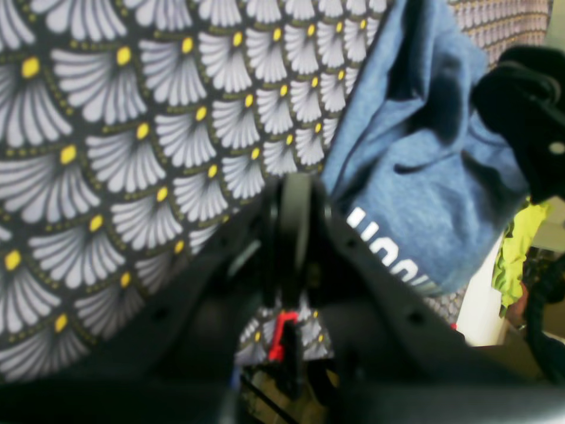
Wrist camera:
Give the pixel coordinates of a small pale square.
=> The camera can't see the small pale square from here.
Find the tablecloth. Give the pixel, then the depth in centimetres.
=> x=51, y=177, 11.0 cm
